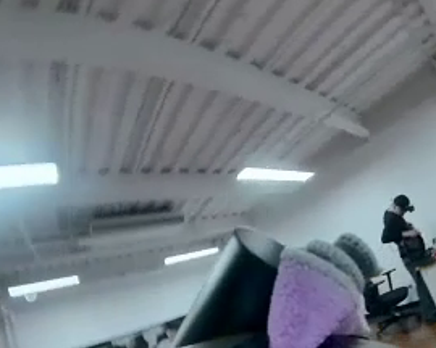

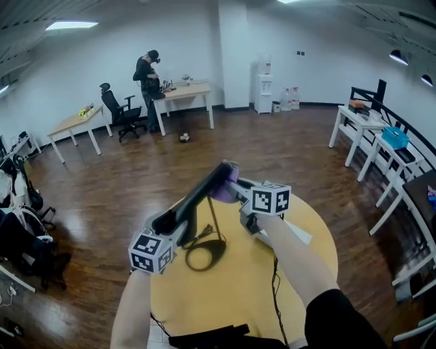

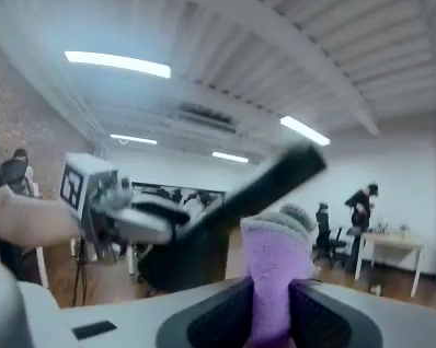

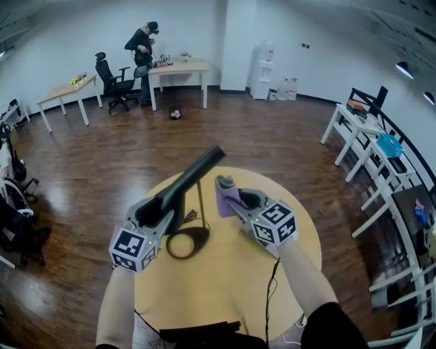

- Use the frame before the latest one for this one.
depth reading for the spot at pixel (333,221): 2.88 m.
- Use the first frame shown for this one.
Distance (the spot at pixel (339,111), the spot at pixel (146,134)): 2.24 m.
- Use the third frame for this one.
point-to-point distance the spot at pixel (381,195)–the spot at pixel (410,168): 0.75 m.
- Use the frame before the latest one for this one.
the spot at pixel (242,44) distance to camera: 1.84 m.
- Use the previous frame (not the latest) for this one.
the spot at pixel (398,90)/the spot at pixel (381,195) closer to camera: The spot at pixel (398,90).
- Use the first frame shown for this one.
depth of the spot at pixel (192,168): 3.40 m.
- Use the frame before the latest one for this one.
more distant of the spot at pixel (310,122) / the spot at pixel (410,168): The spot at pixel (310,122).
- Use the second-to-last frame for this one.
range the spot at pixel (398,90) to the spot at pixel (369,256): 3.07 m.
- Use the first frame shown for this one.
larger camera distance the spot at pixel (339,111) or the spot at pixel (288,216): The spot at pixel (288,216).
